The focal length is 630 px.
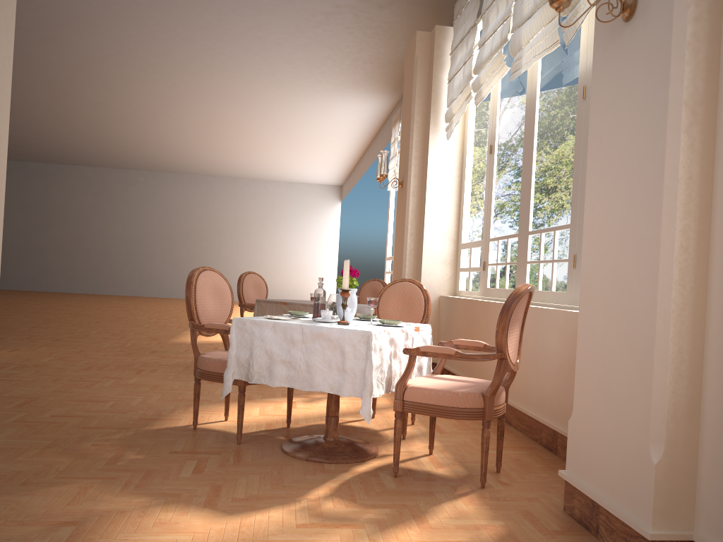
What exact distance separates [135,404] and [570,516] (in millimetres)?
2844

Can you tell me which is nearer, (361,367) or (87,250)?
(361,367)

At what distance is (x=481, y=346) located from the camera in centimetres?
320

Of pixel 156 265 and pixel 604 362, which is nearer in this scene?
pixel 604 362

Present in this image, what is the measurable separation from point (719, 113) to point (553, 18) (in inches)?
80.2

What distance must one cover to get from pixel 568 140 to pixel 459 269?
2.33 meters

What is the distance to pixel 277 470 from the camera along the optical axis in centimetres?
290

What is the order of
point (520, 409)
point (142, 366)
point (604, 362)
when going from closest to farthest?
point (604, 362), point (520, 409), point (142, 366)

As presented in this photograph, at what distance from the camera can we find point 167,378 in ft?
17.0

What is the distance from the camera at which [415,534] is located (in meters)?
2.25

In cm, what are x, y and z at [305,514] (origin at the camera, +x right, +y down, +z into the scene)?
(-21, 90, 237)

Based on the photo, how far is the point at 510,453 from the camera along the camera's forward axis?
343 centimetres

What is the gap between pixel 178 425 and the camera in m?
3.62

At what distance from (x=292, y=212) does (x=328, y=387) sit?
17932 millimetres

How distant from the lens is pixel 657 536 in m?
1.96

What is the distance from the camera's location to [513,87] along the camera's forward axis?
4906mm

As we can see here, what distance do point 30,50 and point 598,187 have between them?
9376 millimetres

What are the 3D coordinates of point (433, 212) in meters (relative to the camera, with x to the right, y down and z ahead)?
(0.71, -0.65, 6.15)

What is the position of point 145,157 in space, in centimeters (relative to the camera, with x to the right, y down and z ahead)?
(-607, -339, 1755)

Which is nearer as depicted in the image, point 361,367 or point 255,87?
point 361,367

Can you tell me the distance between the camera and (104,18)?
786 centimetres

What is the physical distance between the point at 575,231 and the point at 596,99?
52.3 inches

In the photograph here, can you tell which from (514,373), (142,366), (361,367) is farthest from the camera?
(142,366)
